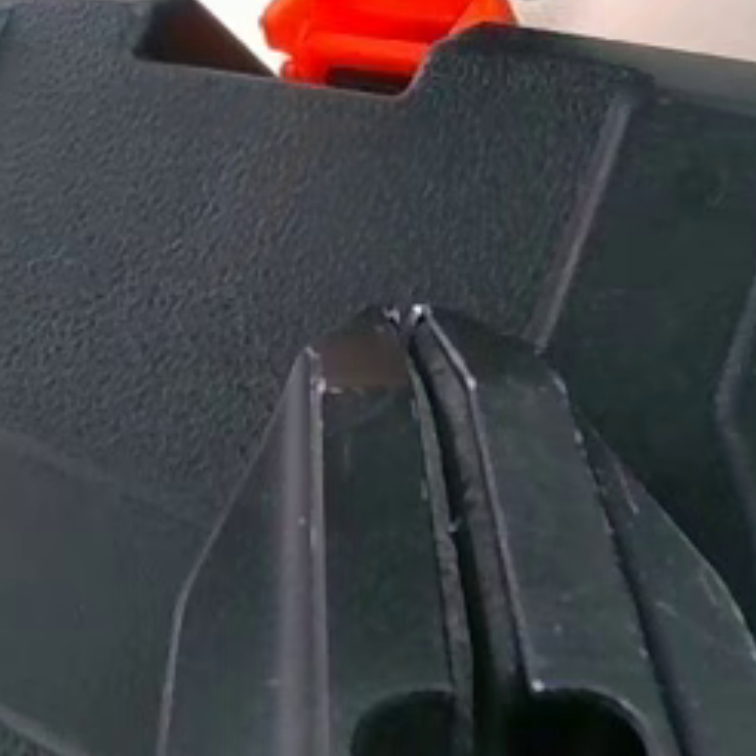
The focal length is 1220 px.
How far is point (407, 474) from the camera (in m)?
0.070
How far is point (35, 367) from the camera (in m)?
0.123
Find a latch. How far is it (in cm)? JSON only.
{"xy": [370, 10], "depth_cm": 13.4}
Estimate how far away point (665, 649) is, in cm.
6.3
